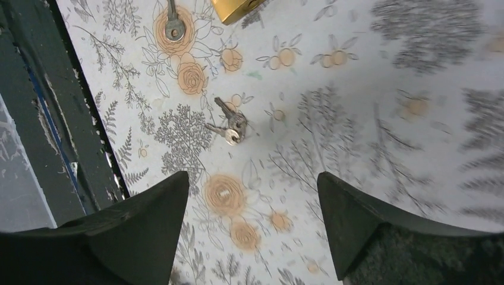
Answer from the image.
### Tell me how far the end effector's fingertips are from the small key seen at (175, 27). Answer in a sentence.
Distance is 14.6 cm.

